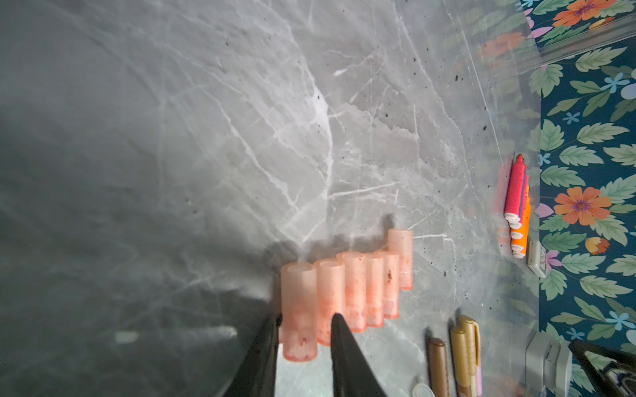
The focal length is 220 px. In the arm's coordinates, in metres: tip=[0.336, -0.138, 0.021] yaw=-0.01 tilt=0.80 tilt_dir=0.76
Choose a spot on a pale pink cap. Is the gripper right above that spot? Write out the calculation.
Pale pink cap: at (299, 302)
Where the gripper would land: (307, 325)
Offset right in the picture ≈ -0.005 m
Offset up in the picture ≈ 0.011 m
Picture right, in the arm's axes = (cos(yaw), sin(yaw)) = (cos(-0.01), sin(-0.01)) = (1.000, -0.010)
Picture up, in the arm's axes = (-sin(yaw), cos(yaw)) = (0.010, 1.000)
Move = offset right × picture right + offset up × picture up = -0.005 × (1.000, -0.010) + 0.011 × (0.010, 1.000) = (-0.005, 0.011) m
Goal = tip + move = (0.336, -0.138) + (-0.005, 0.011) = (0.331, -0.127) m
Length of the move = √((-0.005)² + 0.011²) = 0.012 m
Lined up (within 0.02 m)? 0.012 < 0.02, so yes
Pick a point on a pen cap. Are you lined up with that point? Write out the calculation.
Pen cap: at (458, 335)
Where the gripper would land: (307, 325)
Offset right in the picture ≈ 0.180 m
Offset up in the picture ≈ -0.061 m
Picture right, in the arm's axes = (cos(yaw), sin(yaw)) = (cos(-0.01), sin(-0.01)) = (1.000, -0.010)
Picture up, in the arm's axes = (-sin(yaw), cos(yaw)) = (0.010, 1.000)
Move = offset right × picture right + offset up × picture up = 0.180 × (1.000, -0.010) + (-0.061) × (0.010, 1.000) = (0.179, -0.063) m
Goal = tip + move = (0.336, -0.138) + (0.179, -0.063) = (0.515, -0.201) m
Length of the move = √(0.179² + (-0.063)²) = 0.190 m
Lined up (within 0.02 m)? 0.190 ≥ 0.02, so no
